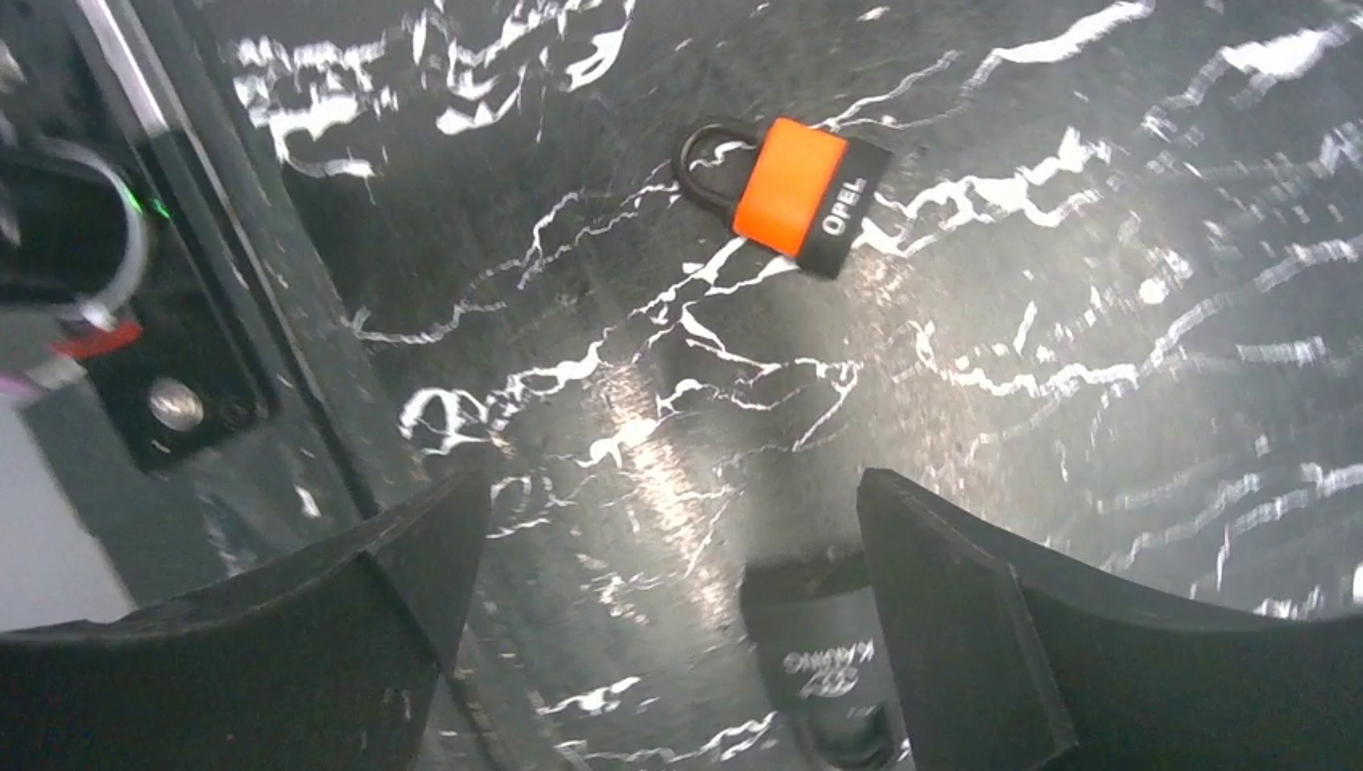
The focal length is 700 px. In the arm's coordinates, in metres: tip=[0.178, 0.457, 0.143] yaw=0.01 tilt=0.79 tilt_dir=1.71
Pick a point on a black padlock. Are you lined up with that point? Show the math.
Black padlock: at (828, 683)
Going straight down, the gripper lands at: (697, 410)
Gap right in the picture ≈ 0.050 m
Gap up in the picture ≈ -0.097 m
Picture right, in the arm's axes = (cos(yaw), sin(yaw)) = (cos(0.01), sin(0.01)) = (1.000, 0.010)
Picture up, in the arm's axes = (-sin(yaw), cos(yaw)) = (-0.010, 1.000)
Move = gap right × picture right + gap up × picture up = 0.050 × (1.000, 0.010) + (-0.097) × (-0.010, 1.000) = (0.051, -0.097) m
Target = tip + move = (0.178, 0.457) + (0.051, -0.097) = (0.229, 0.360) m
Length of the move = √(0.051² + (-0.097)²) = 0.110 m
Lined up (within 0.02 m)? 0.110 ≥ 0.02, so no
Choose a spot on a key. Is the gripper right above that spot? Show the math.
Key: at (822, 628)
Going straight down, the gripper lands at: (697, 410)
Gap right in the picture ≈ 0.046 m
Gap up in the picture ≈ -0.074 m
Picture right, in the arm's axes = (cos(yaw), sin(yaw)) = (cos(0.01), sin(0.01)) = (1.000, 0.010)
Picture up, in the arm's axes = (-sin(yaw), cos(yaw)) = (-0.010, 1.000)
Move = gap right × picture right + gap up × picture up = 0.046 × (1.000, 0.010) + (-0.074) × (-0.010, 1.000) = (0.047, -0.074) m
Target = tip + move = (0.178, 0.457) + (0.047, -0.074) = (0.225, 0.383) m
Length of the move = √(0.047² + (-0.074)²) = 0.088 m
Lined up (within 0.02 m)? 0.088 ≥ 0.02, so no
